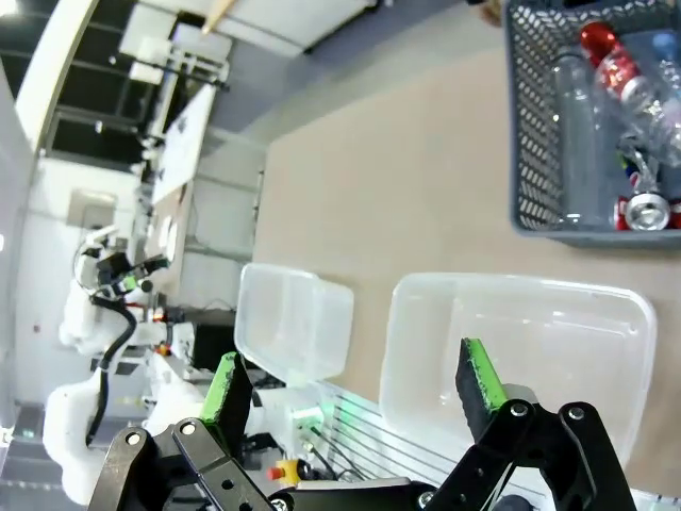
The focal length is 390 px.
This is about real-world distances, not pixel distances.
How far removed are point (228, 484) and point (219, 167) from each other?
10.117 feet

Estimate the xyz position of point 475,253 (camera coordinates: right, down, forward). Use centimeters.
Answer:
(19.2, -1.3, 53.0)

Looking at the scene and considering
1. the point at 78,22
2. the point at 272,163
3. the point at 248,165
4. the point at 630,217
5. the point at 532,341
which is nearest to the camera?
the point at 630,217

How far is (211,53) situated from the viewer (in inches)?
165.61

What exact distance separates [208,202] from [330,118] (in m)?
2.209

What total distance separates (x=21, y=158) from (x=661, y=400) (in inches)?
216.60

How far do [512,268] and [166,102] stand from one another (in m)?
4.348

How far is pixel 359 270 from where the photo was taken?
2.379 ft

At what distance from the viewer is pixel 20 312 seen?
11.939ft

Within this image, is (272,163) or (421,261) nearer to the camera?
(421,261)

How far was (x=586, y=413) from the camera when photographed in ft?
0.282

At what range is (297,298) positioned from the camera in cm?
88.6

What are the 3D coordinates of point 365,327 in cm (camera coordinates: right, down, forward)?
(4.4, 11.5, 68.9)

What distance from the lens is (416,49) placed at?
1.790 meters

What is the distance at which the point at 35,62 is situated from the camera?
3.277 metres

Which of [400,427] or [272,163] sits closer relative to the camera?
[400,427]

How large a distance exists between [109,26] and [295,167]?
5.037 m

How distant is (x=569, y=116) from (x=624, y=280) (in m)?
0.224

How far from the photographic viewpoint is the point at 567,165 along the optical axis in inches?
16.65

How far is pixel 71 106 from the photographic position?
12.346 feet

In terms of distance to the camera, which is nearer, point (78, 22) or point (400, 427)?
point (400, 427)

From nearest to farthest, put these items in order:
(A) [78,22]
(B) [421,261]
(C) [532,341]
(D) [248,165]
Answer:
(C) [532,341] < (B) [421,261] < (D) [248,165] < (A) [78,22]

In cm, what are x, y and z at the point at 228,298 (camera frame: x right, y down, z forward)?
(-87.8, 27.6, 292.2)
